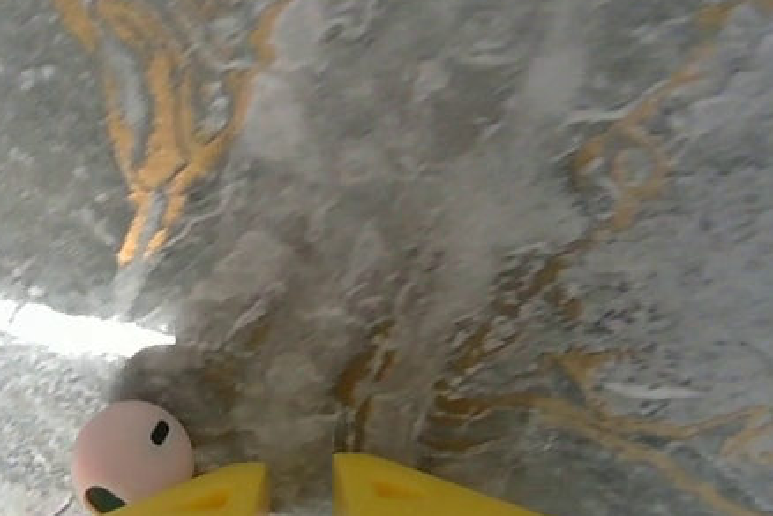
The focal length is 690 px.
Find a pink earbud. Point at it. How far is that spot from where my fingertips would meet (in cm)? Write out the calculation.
Where the fingertips would meet: pixel (299, 490), depth ≈ 9.3 cm
Pink earbud: pixel (131, 456), depth ≈ 8.7 cm
Forward = object depth − fingertip depth = 8.7 − 9.3 = -0.6 cm
Right of the fingertips ≈ -2.1 cm
Down from the fingertips ≈ -0.7 cm
Straight-line distance = √(forward² + right² + down²) = √((-0.6)² + (-2.1)² + (-0.7)²) = 2.3 cm
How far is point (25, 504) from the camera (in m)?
0.103
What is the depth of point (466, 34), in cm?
7.1
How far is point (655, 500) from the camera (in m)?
0.088
